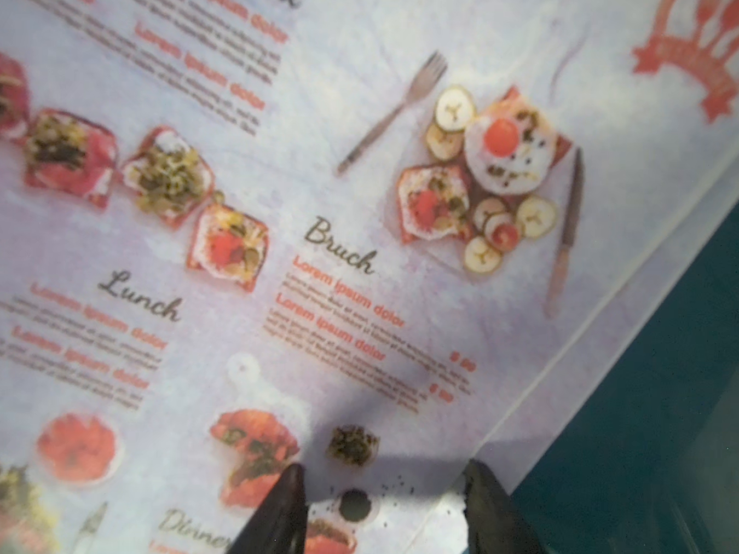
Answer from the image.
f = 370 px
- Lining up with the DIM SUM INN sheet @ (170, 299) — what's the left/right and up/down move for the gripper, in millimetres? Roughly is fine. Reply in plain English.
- Move 45 mm left and 50 mm up.
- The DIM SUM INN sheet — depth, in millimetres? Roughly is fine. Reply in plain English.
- Maybe 76 mm.
